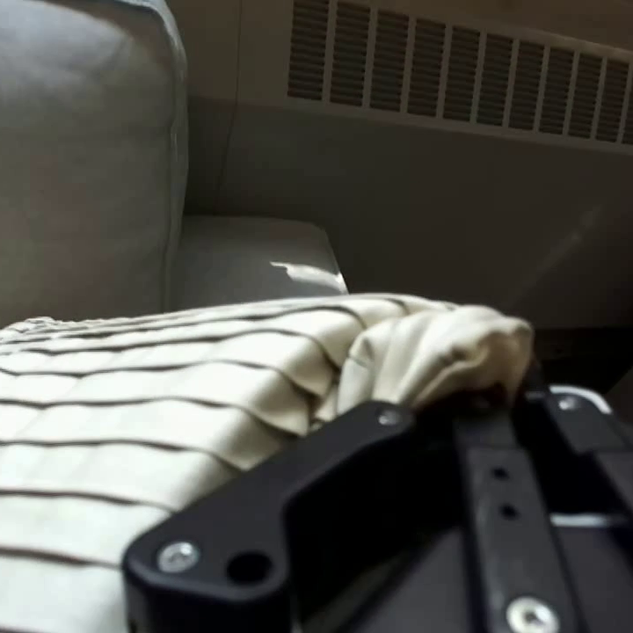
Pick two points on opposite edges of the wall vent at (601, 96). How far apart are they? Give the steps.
Actual size ≈ 11.0 cm
Endpoints: (595, 140), (608, 57)
Size in the image = sqrt((608 - 595)^2 + (140 - 57)^2) = 84 px
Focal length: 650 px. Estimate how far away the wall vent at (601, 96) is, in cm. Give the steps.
Depth = focal length * actual size / size in the image = 650 * 11.0 / 84 = 85.1 cm
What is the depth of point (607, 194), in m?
1.00
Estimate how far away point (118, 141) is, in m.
0.45
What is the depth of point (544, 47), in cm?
83.1
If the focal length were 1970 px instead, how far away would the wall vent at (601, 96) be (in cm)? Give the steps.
Depth = focal length * actual size / size in the image = 1970 * 11.0 / 84 = 258.0 cm
